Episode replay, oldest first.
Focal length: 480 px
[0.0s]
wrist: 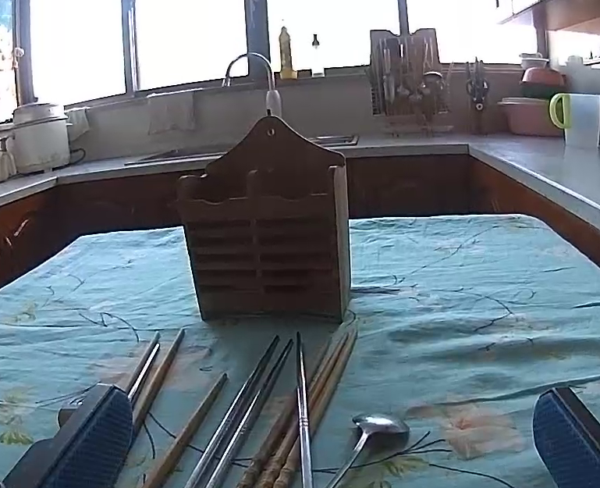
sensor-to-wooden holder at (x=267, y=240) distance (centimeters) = 42.3
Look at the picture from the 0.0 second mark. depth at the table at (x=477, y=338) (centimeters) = 36.4
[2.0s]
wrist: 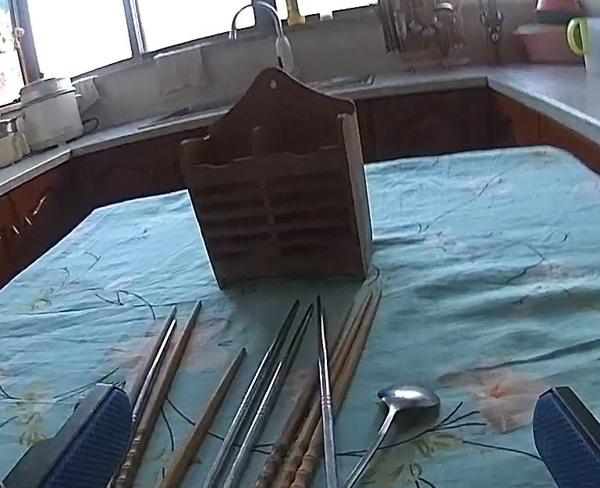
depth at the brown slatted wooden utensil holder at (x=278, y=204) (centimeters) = 39.8
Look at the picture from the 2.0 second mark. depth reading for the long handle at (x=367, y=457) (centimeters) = 22.5
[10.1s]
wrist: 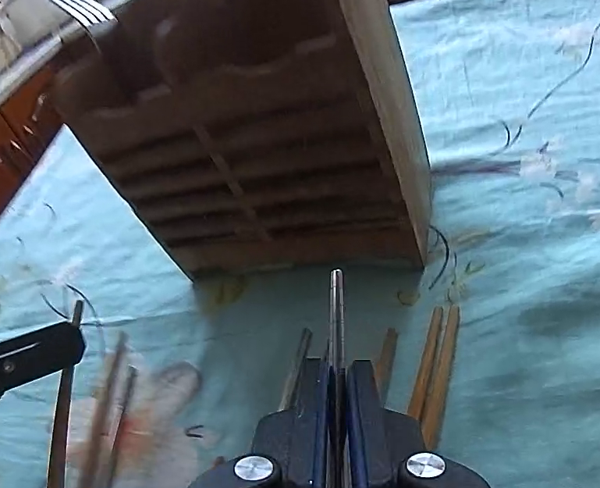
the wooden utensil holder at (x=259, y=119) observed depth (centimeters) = 18.0
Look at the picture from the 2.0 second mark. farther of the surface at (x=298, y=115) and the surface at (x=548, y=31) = surface at (x=548, y=31)
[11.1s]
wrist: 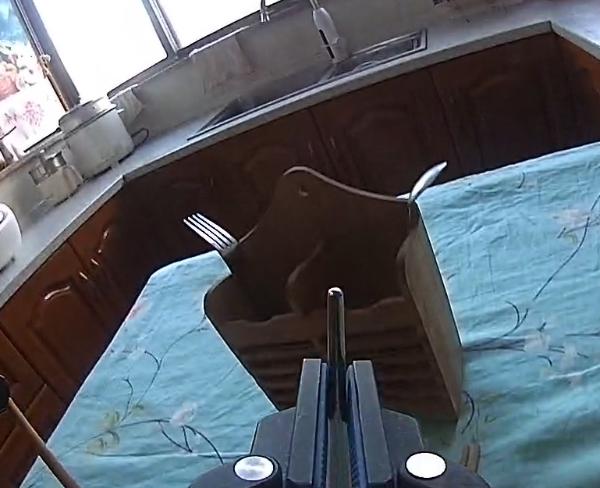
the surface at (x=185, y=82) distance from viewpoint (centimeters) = 191.4
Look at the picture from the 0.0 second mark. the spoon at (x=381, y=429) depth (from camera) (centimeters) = 26.8
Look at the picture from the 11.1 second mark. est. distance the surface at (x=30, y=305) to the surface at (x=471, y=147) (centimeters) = 127.5
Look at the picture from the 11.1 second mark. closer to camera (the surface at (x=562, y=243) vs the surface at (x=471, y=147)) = surface at (x=562, y=243)
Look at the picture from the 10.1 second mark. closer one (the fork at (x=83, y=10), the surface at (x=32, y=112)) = fork at (x=83, y=10)
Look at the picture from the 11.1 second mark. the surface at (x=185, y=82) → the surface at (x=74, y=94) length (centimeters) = 78.5
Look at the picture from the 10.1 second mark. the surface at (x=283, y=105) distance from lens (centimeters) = 17.2
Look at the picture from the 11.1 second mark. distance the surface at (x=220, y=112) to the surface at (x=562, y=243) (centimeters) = 151.2
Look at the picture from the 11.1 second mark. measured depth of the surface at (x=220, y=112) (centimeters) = 172.9
